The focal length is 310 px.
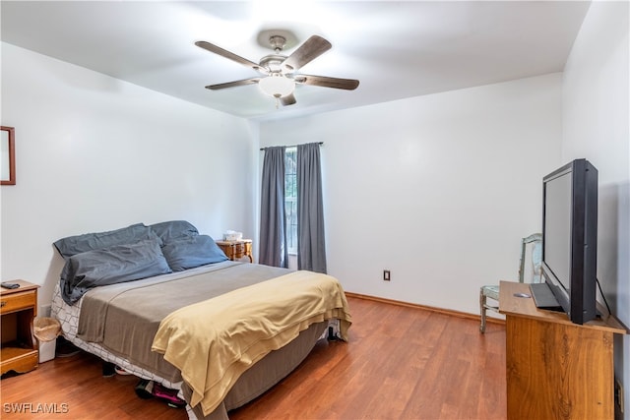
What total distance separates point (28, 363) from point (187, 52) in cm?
271

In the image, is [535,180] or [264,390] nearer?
[264,390]

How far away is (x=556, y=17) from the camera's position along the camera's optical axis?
2.09 metres

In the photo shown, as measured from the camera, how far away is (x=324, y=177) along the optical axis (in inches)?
175

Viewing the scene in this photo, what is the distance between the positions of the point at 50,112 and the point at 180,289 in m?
2.00

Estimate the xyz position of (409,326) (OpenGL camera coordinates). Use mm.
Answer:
(977, -1195, -3240)

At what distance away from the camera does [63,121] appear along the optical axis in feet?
9.38

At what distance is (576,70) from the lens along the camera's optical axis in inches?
93.4

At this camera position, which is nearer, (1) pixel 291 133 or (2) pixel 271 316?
(2) pixel 271 316

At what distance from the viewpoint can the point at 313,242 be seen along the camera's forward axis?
4410 millimetres

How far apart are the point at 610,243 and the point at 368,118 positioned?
2.95 metres

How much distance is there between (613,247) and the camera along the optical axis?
157 centimetres

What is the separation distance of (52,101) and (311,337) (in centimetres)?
305

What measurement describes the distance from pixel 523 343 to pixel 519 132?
245cm

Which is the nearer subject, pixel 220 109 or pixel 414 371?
pixel 414 371

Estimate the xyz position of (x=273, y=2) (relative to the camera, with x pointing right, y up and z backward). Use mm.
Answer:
(-258, 1283, -1945)

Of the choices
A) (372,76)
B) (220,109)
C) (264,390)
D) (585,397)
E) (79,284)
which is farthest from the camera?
(220,109)

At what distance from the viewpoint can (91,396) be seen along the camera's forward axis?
207 cm

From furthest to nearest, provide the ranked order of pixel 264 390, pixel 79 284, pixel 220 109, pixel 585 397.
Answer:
pixel 220 109, pixel 79 284, pixel 264 390, pixel 585 397

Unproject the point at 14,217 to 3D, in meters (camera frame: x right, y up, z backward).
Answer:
(-2.44, -0.06, -2.56)

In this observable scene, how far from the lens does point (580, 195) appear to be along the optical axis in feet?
4.47

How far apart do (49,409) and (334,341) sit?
2039 millimetres

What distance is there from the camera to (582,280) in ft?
4.45
